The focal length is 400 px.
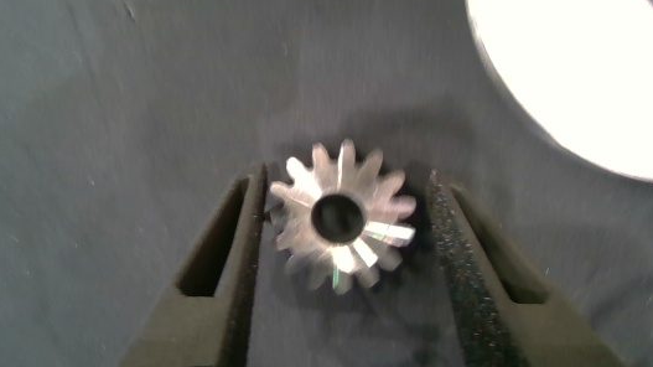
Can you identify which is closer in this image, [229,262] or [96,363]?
[229,262]

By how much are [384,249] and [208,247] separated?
0.052 m

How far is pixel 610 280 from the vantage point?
135 millimetres

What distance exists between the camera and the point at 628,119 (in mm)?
125

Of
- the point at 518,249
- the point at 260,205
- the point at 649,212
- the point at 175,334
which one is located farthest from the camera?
the point at 649,212

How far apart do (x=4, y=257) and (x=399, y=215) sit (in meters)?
0.143

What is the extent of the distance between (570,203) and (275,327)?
0.354ft

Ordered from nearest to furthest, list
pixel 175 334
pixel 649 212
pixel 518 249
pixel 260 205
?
1. pixel 175 334
2. pixel 518 249
3. pixel 260 205
4. pixel 649 212

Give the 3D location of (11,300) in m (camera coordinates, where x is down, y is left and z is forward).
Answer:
(0.044, 0.117, 0.144)

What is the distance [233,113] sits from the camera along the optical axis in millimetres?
135

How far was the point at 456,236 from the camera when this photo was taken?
3.90 inches

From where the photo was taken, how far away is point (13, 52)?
0.446 feet

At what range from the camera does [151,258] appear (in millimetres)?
140

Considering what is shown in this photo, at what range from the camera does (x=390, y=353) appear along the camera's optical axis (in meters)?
0.140

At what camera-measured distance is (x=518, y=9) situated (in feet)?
0.404

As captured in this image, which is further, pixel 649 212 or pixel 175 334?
pixel 649 212

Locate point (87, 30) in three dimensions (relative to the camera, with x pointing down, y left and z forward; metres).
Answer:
(-0.052, 0.082, 0.134)

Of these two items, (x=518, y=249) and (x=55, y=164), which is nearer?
(x=518, y=249)

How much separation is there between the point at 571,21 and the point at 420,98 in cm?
4.9

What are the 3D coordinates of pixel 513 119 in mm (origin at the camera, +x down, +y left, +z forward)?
(-21, -60, 132)

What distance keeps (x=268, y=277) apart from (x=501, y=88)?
0.099 m

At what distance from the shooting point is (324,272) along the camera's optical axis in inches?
4.66

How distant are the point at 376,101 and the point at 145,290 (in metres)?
0.105
